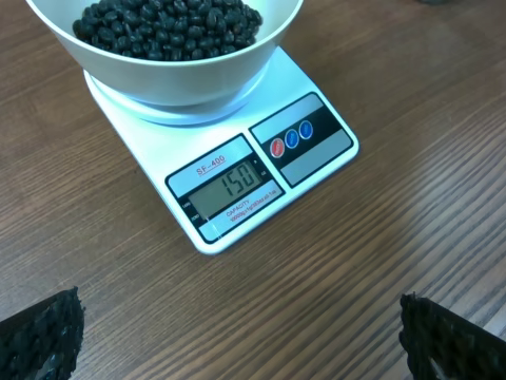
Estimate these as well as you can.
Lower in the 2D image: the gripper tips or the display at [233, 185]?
In the 2D image, the gripper tips appear lower than the display at [233, 185].

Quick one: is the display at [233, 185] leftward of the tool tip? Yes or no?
Yes

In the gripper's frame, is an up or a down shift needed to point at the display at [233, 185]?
It's down in the gripper's frame.

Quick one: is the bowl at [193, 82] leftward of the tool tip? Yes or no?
Yes

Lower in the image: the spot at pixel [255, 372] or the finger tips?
The spot at pixel [255, 372] is lower in the image.

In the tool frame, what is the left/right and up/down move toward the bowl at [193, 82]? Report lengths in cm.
The gripper should go 3.1 centimetres to the left and 4.3 centimetres up.

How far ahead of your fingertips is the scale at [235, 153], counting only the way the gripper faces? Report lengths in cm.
16.4 centimetres ahead.

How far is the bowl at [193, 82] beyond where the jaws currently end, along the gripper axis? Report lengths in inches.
4.9 inches more.

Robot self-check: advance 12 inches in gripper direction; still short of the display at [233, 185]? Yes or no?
No

